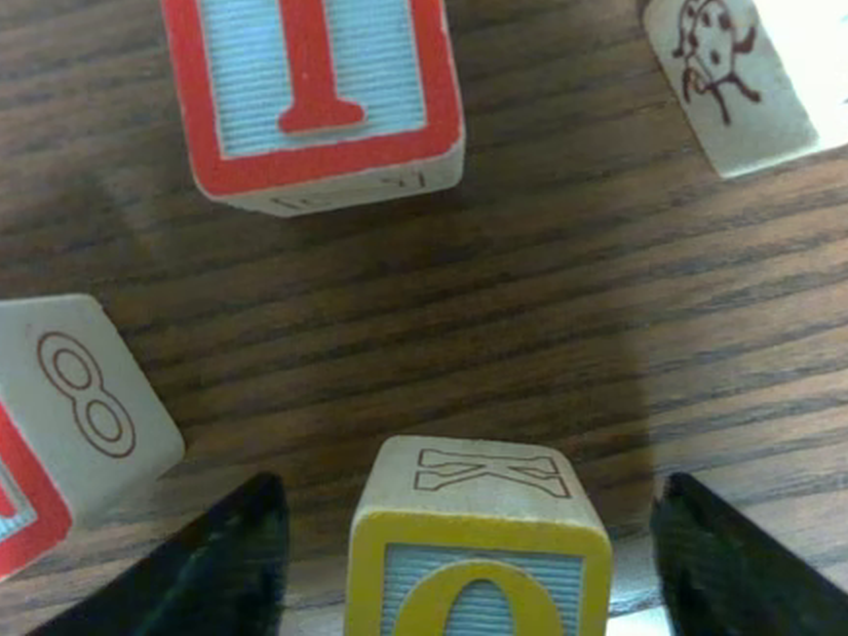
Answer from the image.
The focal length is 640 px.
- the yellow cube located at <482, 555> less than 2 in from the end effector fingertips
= yes
